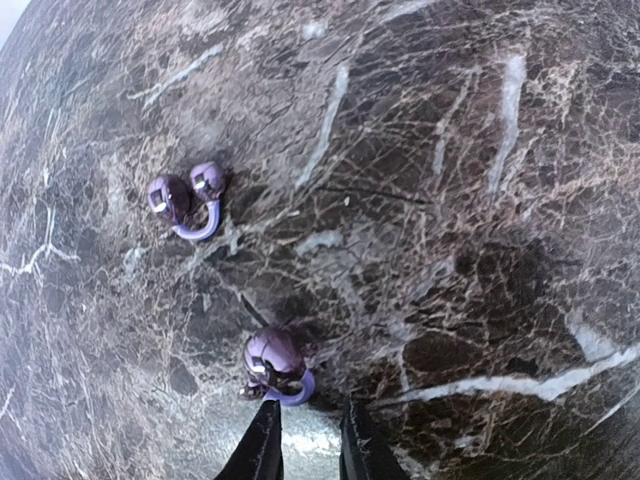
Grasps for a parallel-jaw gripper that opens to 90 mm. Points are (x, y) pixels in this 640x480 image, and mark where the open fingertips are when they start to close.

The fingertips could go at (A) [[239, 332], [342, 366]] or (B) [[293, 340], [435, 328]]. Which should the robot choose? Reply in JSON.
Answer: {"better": "A", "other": "finger_hits_object"}

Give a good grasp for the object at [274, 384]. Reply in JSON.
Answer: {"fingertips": [[259, 434], [288, 276]]}

